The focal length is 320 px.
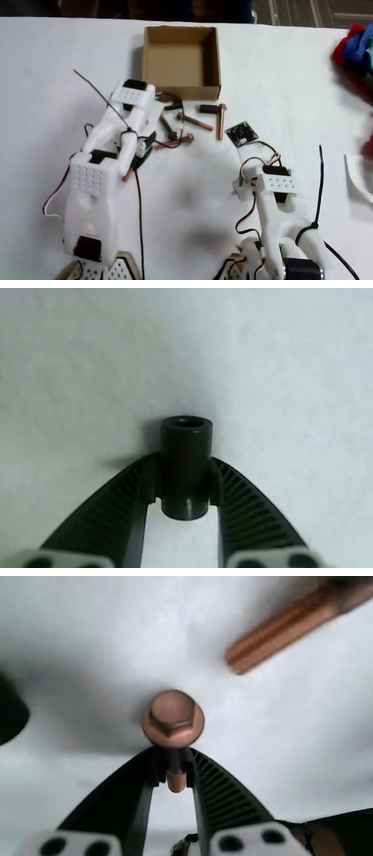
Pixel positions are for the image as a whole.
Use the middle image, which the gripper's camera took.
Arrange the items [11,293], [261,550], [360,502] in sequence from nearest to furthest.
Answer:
[261,550], [11,293], [360,502]

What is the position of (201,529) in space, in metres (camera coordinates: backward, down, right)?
(-0.167, 0.053, 0.008)

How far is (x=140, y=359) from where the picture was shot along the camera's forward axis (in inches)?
5.33

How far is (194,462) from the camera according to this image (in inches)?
4.93

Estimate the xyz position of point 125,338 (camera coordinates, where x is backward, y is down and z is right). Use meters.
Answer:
(-0.132, -0.037, -0.025)

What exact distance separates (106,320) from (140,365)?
0.022m

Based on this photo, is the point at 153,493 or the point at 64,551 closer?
the point at 64,551

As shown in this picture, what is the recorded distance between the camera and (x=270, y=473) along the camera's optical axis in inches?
6.19

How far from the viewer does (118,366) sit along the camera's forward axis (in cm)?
13.6

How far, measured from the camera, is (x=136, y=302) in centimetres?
12.7

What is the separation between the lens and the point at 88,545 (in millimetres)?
87

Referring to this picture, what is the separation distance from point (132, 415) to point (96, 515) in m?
0.056

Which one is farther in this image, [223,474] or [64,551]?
[223,474]

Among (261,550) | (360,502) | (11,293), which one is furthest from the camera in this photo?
(360,502)

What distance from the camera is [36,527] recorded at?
163 millimetres

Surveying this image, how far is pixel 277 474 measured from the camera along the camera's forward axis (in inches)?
6.20

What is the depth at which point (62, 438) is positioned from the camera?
0.147 metres

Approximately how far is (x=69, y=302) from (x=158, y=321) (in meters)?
0.035

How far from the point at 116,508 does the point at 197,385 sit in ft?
0.213

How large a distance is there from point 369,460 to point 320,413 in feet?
0.126

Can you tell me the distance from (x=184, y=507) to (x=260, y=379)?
65 millimetres

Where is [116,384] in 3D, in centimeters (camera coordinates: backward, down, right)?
(-13.9, -1.9, -3.1)

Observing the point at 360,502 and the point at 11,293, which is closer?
the point at 11,293
